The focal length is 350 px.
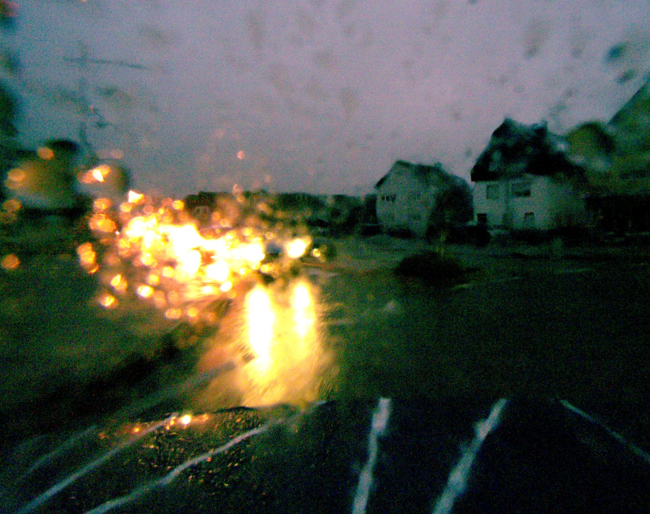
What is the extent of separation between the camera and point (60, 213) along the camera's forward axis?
43816 mm

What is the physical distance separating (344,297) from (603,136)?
29.0m

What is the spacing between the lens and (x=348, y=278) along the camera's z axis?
10806 millimetres

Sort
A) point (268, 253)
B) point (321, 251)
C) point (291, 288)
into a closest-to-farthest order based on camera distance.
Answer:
point (291, 288), point (268, 253), point (321, 251)

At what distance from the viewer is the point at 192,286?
11170 mm

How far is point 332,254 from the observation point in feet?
50.4

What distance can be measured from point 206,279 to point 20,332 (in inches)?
239

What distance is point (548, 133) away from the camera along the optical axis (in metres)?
34.8

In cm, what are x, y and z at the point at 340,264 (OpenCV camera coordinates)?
(80, 26, 1424)

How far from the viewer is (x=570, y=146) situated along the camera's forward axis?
36.0m

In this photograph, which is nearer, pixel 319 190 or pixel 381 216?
pixel 319 190

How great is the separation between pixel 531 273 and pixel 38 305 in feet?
38.5

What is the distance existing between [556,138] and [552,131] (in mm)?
2265

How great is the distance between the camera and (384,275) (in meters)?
10.1

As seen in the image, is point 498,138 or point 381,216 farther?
point 381,216

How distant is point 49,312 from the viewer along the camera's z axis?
312 inches

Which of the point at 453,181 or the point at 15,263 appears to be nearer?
the point at 15,263

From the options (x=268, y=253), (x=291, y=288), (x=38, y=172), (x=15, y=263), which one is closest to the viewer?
(x=291, y=288)

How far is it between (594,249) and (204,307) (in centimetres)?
1567

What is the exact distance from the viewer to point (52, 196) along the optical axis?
44.6 metres

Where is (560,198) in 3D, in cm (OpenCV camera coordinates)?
(2363, -568, 3100)

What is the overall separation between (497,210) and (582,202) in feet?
31.3

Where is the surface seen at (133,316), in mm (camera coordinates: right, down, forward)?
(-3401, 1045, 7364)
